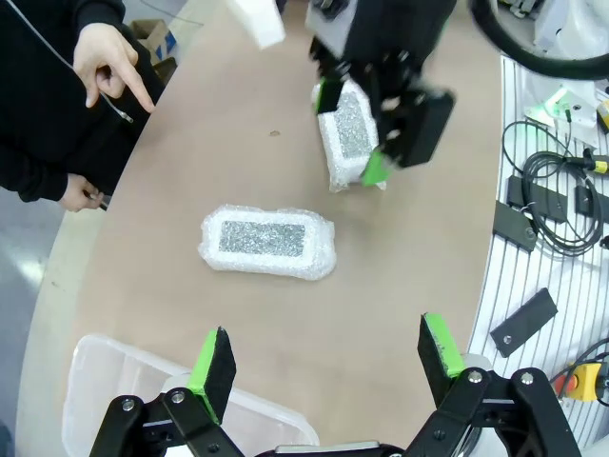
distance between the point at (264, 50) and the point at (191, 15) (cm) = 179.7
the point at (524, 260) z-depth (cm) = 58.0
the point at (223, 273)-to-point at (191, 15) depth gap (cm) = 137.0
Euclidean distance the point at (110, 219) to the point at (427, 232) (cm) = 50.1
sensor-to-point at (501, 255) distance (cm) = 58.7
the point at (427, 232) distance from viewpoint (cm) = 46.6
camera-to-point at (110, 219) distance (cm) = 51.4
